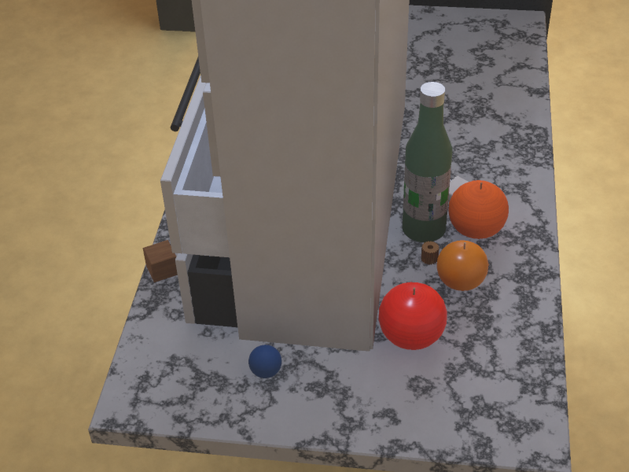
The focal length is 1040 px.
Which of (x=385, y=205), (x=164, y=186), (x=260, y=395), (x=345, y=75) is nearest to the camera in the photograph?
(x=345, y=75)

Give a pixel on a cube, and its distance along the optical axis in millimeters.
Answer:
(160,260), 1348 millimeters

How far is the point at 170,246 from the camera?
136.6 cm

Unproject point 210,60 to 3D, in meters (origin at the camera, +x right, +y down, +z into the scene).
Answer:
(-0.101, -0.170, 1.009)

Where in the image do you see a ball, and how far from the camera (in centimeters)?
(265, 361), 122.1 centimeters

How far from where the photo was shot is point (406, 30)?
148.0 cm

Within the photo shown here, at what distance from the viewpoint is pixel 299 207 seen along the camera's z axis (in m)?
1.126

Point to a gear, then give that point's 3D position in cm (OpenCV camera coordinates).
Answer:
(429, 252), at (15.1, 2.2, 136.4)

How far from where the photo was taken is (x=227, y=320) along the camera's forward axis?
1291 mm

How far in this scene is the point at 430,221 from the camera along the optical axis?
4.539 ft

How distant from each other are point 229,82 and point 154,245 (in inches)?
15.81

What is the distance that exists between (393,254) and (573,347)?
83.8 cm

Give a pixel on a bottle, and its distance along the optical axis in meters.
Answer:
[428, 170], 1.323 meters

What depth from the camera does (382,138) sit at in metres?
1.140

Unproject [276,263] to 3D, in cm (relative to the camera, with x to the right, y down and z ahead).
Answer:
(-4.4, 3.1, 119.0)

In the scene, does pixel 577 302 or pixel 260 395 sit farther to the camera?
pixel 577 302

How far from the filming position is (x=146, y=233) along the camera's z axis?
2371 mm

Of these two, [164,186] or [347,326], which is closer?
[164,186]

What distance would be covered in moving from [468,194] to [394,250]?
125 millimetres

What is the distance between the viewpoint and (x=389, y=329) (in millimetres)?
1238

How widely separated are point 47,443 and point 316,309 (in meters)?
0.932
